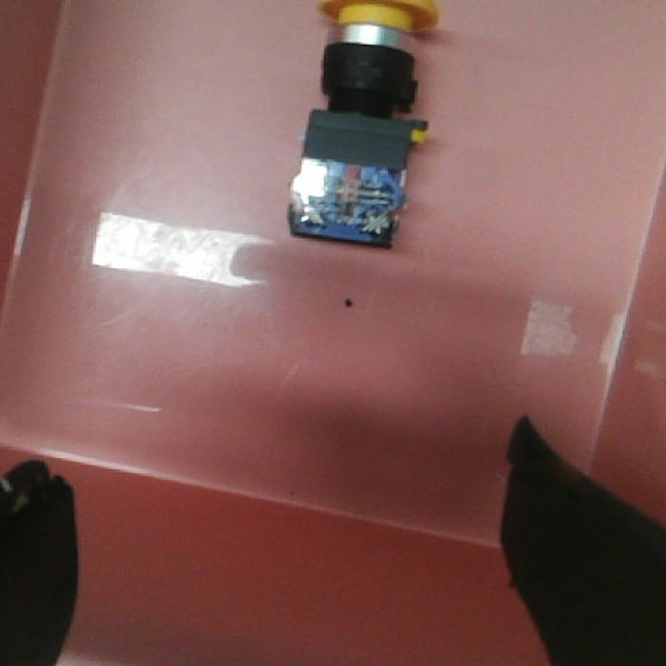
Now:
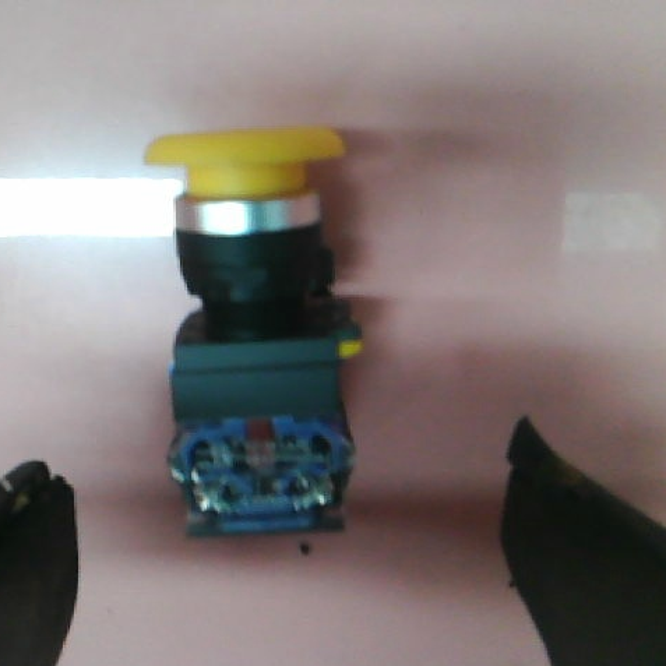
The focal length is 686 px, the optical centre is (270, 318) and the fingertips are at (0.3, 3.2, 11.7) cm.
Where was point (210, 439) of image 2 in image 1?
[320, 172]
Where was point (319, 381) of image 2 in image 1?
[396, 149]
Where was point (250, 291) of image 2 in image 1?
[369, 83]
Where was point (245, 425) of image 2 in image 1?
[344, 166]
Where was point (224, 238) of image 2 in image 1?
[359, 44]
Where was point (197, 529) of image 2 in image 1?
[299, 230]
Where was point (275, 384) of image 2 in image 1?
[369, 144]
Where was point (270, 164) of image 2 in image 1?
[396, 7]
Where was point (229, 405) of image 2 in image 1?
[337, 153]
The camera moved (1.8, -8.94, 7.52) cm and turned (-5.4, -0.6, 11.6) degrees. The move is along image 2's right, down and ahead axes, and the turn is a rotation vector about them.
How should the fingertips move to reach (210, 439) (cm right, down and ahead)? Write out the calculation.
Match in image 1: (320, 172)
Lens distortion: small
With the camera's turn undone = (320, 172) rotated by (5.4, 0.6, -11.6) degrees = (291, 95)
Shift in y = 95 - 439 = -344 px
Pixels from centre = 95 - 318 = -223 px
Depth = (focal length × move down - pixels from centre × move ahead) / shift = (686 × (-8.94) - (-223) × 7.52) / (-344) = (-6132.84 - (-1676.96)) / (-344) = -4455.88 / (-344) = 13.0 cm
Right of the camera = (x - centre x) × depth / focal length = (210 - 270) × 13.0 / 686 = -1.1 cm
Down from the camera = (y - centre y) × depth / focal length = (439 - 318) × 13.0 / 686 = 2.3 cm
Offset = (right, down, depth) - fingertips = (-1.1, 2.3, 13.0) - (0.3, 3.2, 11.7) = (-1.4, -0.9, 1.3) cm
Between the fingers? maybe
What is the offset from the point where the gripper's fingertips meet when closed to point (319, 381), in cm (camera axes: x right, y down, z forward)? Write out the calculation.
Match in image 1: (396, 149)
Lens distortion: small
With the camera's turn undone = (396, 149) rotated by (5.4, 0.6, -11.6) degrees = (363, 55)
Shift in y = 55 - 381 = -326 px
Pixels from centre = 55 - 318 = -263 px
Depth = (focal length × move down - pixels from centre × move ahead) / shift = (686 × (-8.94) - (-263) × 7.52) / (-326) = (-6132.84 - (-1977.76)) / (-326) = -4155.08 / (-326) = 12.7 cm
Right of the camera = (x - centre x) × depth / focal length = (319 - 270) × 12.7 / 686 = 0.9 cm
Down from the camera = (y - centre y) × depth / focal length = (381 - 318) × 12.7 / 686 = 1.2 cm
Offset = (right, down, depth) - fingertips = (0.9, 1.2, 12.7) - (0.3, 3.2, 11.7) = (0.6, -2.0, 1.0) cm
Between the fingers? no
